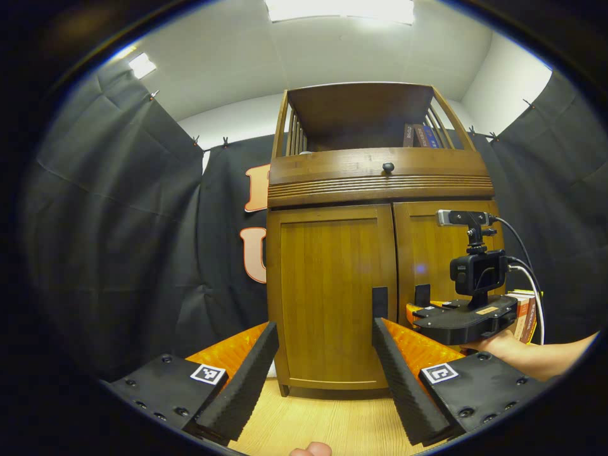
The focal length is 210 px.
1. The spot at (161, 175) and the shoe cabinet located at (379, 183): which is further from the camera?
the spot at (161, 175)
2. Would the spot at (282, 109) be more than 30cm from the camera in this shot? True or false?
true
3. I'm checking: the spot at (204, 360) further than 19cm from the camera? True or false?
false
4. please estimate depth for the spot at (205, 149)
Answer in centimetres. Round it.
approx. 138cm
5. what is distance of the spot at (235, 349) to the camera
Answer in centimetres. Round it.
approx. 10cm
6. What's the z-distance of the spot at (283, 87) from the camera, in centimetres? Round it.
approx. 204cm
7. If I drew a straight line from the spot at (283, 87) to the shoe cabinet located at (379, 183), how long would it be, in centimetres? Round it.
approx. 258cm
